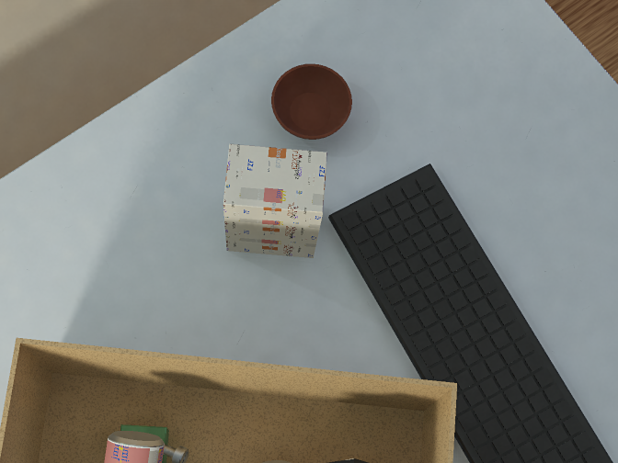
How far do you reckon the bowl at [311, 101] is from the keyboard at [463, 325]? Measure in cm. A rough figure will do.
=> 31 centimetres
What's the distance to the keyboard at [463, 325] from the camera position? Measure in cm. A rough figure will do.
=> 116 centimetres
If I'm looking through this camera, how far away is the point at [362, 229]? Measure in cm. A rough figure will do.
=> 118 centimetres
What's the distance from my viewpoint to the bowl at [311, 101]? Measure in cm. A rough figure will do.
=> 124 centimetres
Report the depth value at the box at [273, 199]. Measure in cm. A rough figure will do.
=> 103 centimetres
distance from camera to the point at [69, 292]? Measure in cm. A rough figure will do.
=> 116 centimetres
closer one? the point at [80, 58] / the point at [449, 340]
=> the point at [449, 340]
